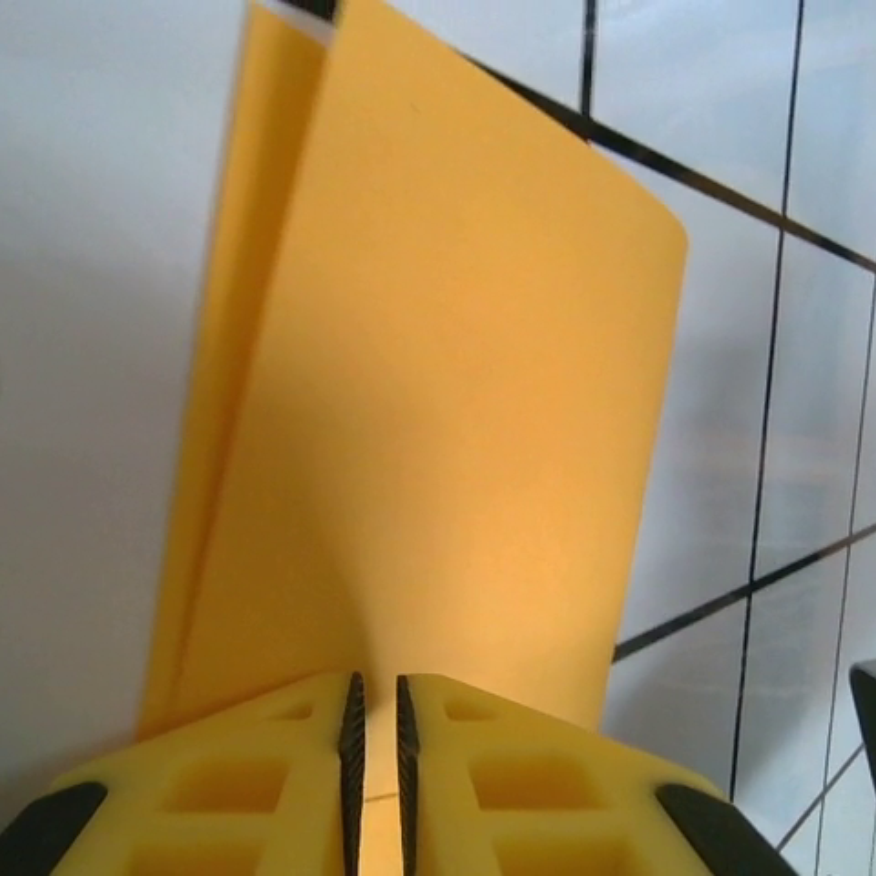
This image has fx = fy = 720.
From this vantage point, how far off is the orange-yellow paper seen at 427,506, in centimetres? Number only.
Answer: 10.5
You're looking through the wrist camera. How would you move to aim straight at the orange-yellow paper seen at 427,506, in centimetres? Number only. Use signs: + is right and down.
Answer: [0.7, -1.7]
